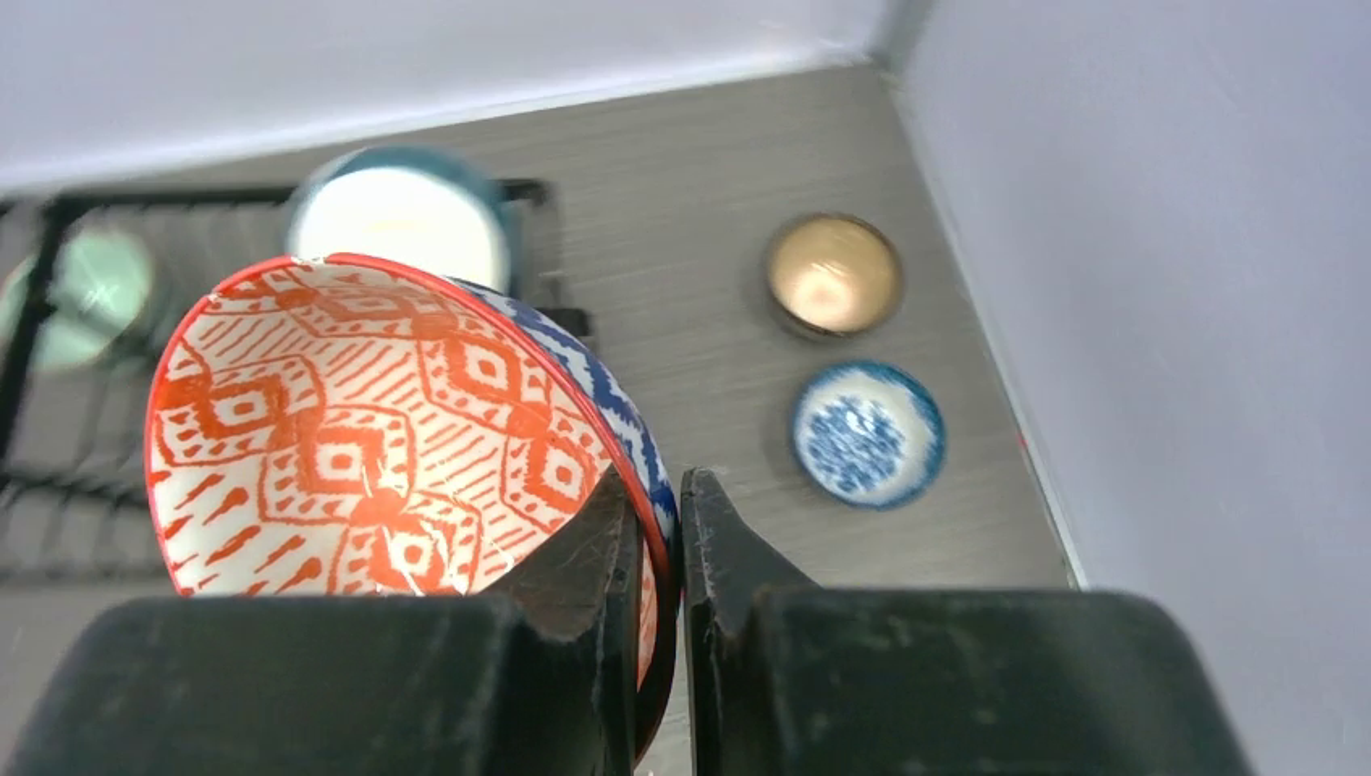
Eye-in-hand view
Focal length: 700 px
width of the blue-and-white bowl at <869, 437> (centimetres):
12.1
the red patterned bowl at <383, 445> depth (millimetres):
168
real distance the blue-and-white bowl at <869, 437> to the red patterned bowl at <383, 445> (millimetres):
464
